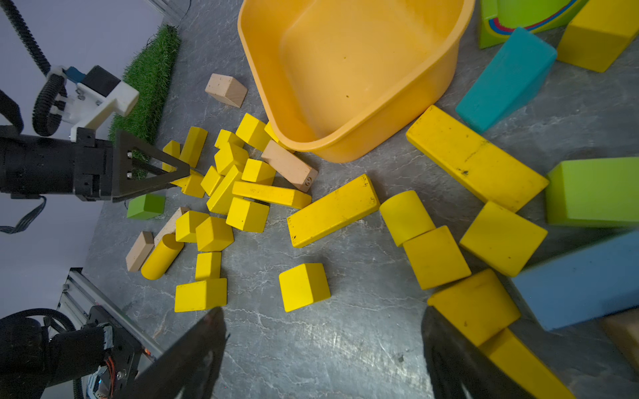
**Question:** which is further from the gripper's fingertips, the yellow cylinder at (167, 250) or the long yellow bar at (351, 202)? choose one.
(A) the long yellow bar
(B) the yellow cylinder
**Answer:** B

**Question:** The yellow rounded block at (402, 209) or the yellow-orange tub at (353, 64): which is farther from the fingertips of the gripper?
(A) the yellow-orange tub
(B) the yellow rounded block
**Answer:** A

